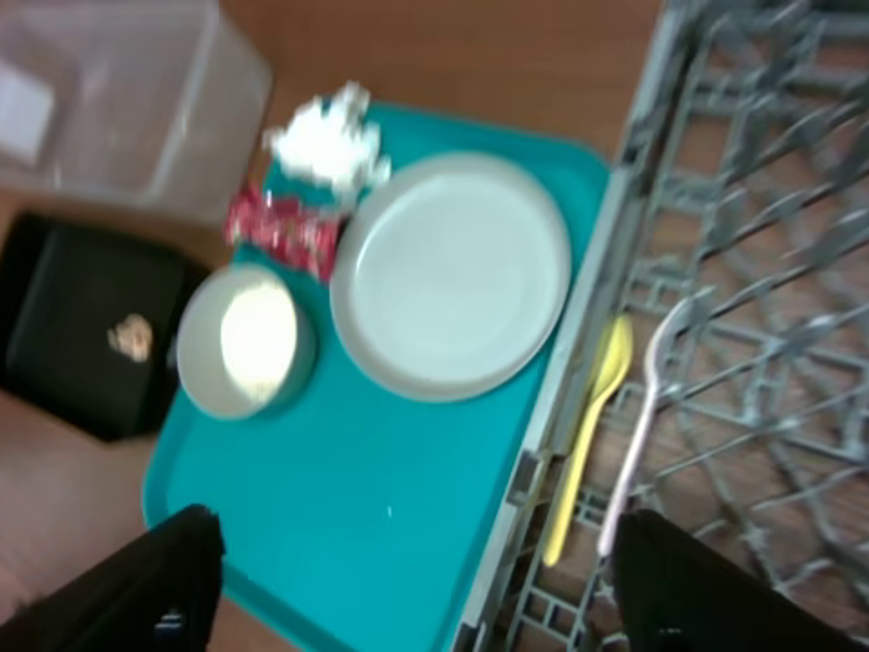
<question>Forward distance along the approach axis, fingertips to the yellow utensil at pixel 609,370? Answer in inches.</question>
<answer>9.5in</answer>
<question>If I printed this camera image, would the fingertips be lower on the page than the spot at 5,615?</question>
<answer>No</answer>
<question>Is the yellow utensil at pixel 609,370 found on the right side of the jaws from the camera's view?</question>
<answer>Yes</answer>
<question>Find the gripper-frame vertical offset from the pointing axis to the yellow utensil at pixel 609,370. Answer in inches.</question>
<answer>4.1in down</answer>
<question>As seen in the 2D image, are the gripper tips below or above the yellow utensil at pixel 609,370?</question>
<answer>Below</answer>
